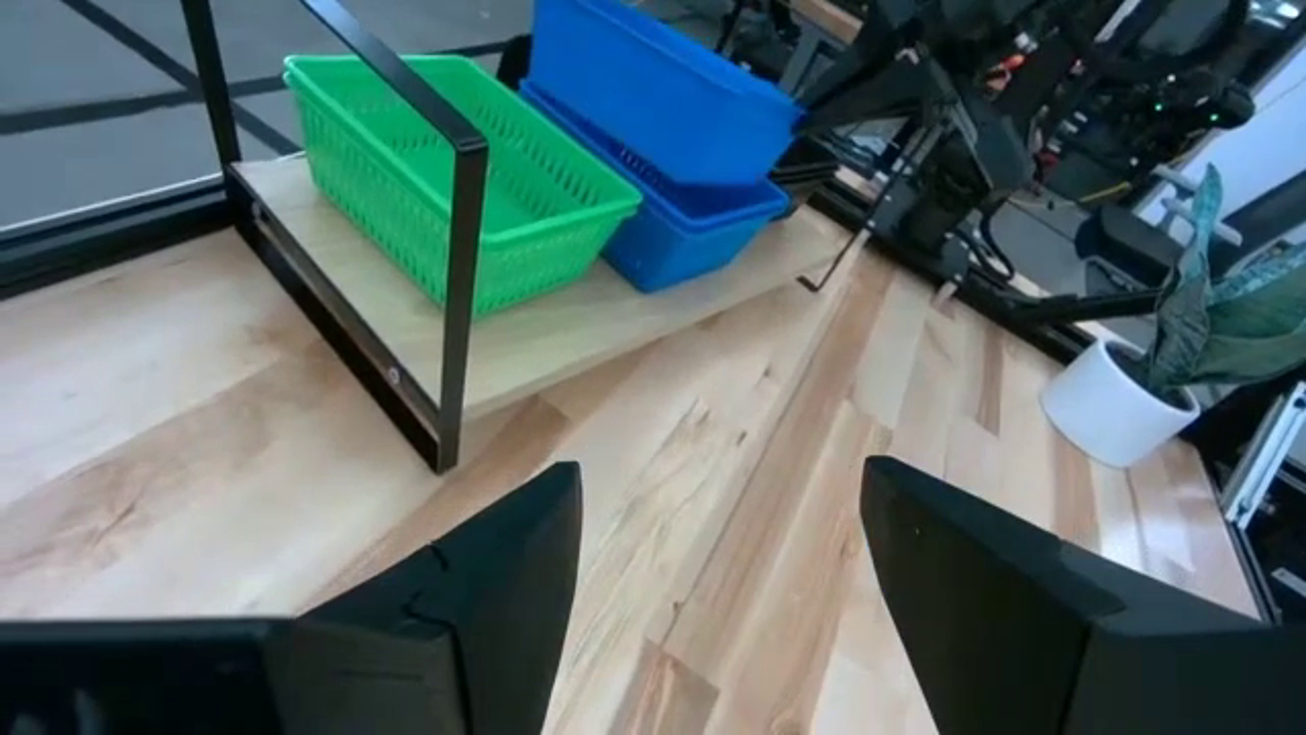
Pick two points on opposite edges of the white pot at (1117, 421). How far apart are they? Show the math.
Physical size ≈ 9.8 cm
Edge pixels: (1076, 362), (1159, 445)
Size in pixels = √((1159 − 1076)² + (445 − 362)²) = 117 px
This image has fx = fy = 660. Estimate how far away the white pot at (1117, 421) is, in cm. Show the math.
Depth = focal length × physical size ÷ size in pixels = 660 × 9.8 ÷ 117 = 55.3 cm
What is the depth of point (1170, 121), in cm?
185.1
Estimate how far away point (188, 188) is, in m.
0.35
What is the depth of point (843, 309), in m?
0.60
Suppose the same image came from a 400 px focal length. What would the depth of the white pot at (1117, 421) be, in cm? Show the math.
Depth = focal length × physical size ÷ size in pixels = 400 × 9.8 ÷ 117 = 33.5 cm
